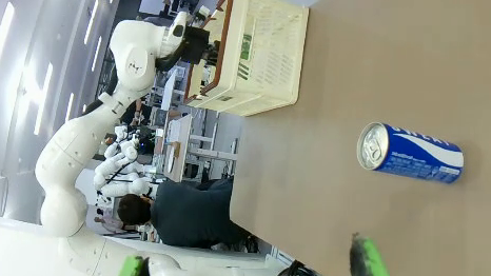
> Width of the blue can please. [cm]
Roughly 5.0 centimeters
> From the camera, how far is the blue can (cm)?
Roughly 38.7 centimeters
